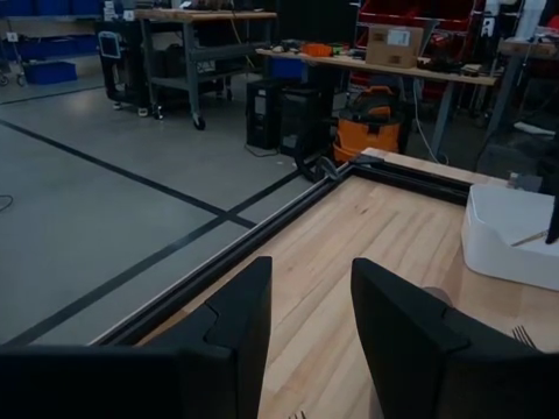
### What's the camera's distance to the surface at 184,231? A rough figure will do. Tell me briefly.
The surface at 184,231 is at a depth of 221 centimeters.

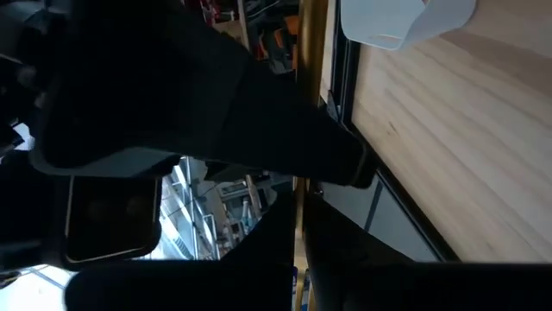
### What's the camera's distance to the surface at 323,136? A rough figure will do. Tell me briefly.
The surface at 323,136 is at a depth of 8 centimeters.

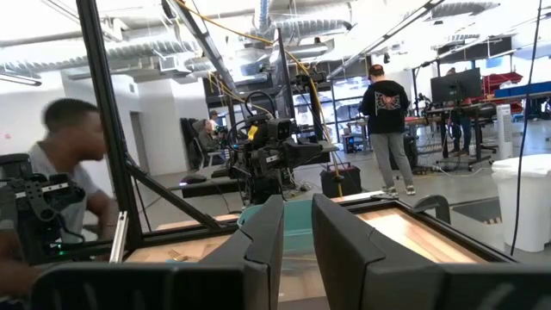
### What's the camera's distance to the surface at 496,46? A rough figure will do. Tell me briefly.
The surface at 496,46 is at a depth of 448 centimeters.

